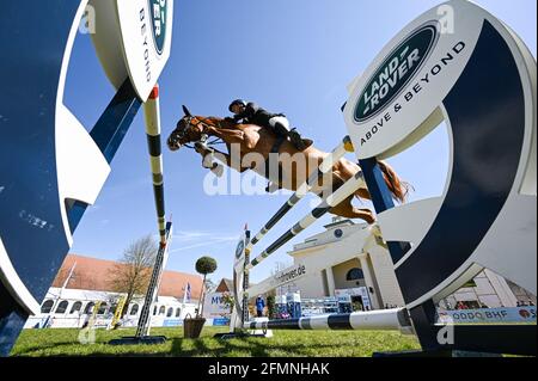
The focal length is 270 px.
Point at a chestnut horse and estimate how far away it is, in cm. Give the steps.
Position in the image: (285, 159)
Opposite edges: (177, 123), (402, 202)
Span in the image = sqrt((402 - 177)^2 + (202 - 123)^2) = 238 px
True span ≈ 235.0 cm
Distance = focal length * true span / span in the image = 270 * 235.0 / 238 = 266.6 cm
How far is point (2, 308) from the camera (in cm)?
160.7
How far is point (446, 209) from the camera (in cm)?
166.1
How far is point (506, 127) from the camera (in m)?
1.589
